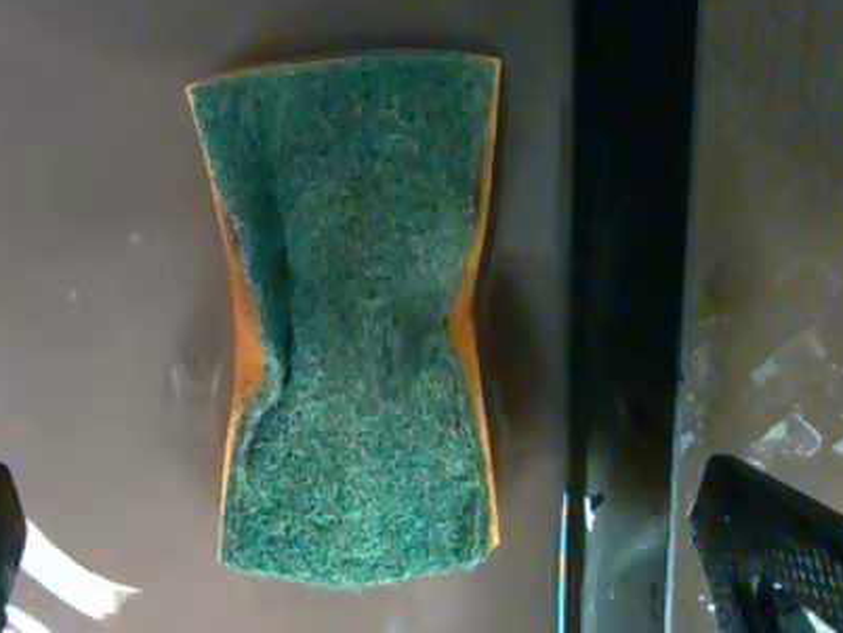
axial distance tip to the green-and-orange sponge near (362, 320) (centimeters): 3.5
